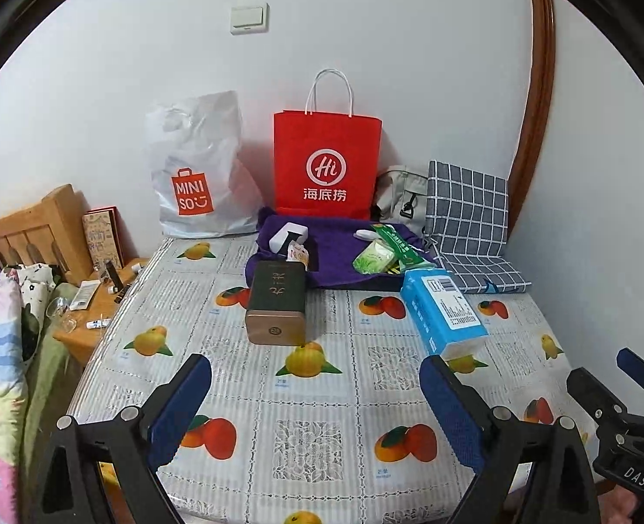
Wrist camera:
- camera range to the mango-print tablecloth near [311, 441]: 0.255 m
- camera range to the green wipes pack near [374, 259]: 0.488 m
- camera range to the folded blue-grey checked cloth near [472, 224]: 0.570 m
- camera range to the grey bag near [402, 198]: 0.610 m
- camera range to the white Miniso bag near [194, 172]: 0.454 m
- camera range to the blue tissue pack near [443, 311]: 0.364 m
